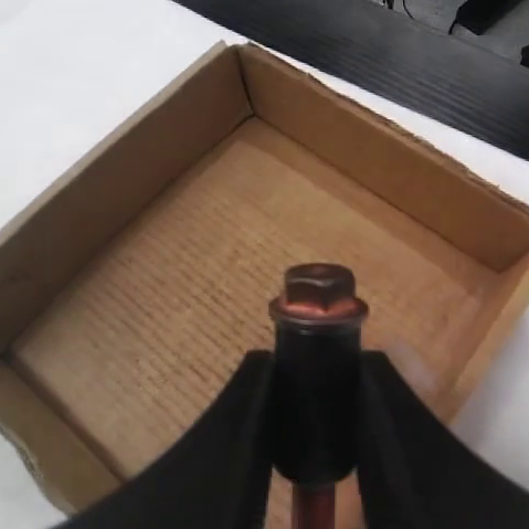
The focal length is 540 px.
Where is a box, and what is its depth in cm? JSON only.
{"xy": [394, 166], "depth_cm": 21.9}
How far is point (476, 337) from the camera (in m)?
0.191
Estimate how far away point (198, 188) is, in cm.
25.1
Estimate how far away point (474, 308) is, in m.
0.219
